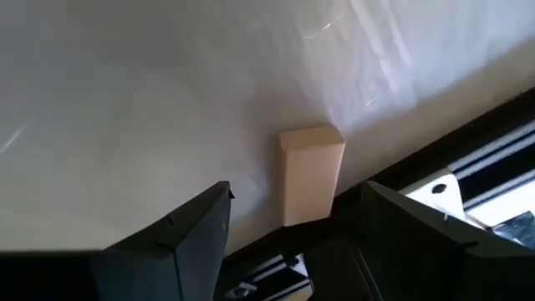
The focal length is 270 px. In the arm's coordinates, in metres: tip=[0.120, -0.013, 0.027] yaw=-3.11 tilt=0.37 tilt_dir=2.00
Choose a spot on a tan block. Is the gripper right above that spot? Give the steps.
Tan block: pixel (313, 145)
Going straight down, the gripper lands at: (281, 156)
Gap right in the picture ~ 0.014 m
Gap up in the picture ~ 0.006 m
Picture right, in the arm's axes = (cos(yaw), sin(yaw)) = (cos(-3.11), sin(-3.11)) = (-1.000, -0.032)
Picture up, in the arm's axes = (-sin(yaw), cos(yaw)) = (0.032, -1.000)
Move = gap right * picture right + gap up * picture up = 0.014 * (-1.000, -0.032) + 0.006 * (0.032, -1.000) = (-0.014, -0.006) m
Target = tip + move = (0.120, -0.013) + (-0.014, -0.006) = (0.106, -0.019) m
Distance to move = sqrt((-0.014)**2 + (-0.006)**2) = 0.015 m
Lined up (within 0.02 m)? 0.015 < 0.02, so yes
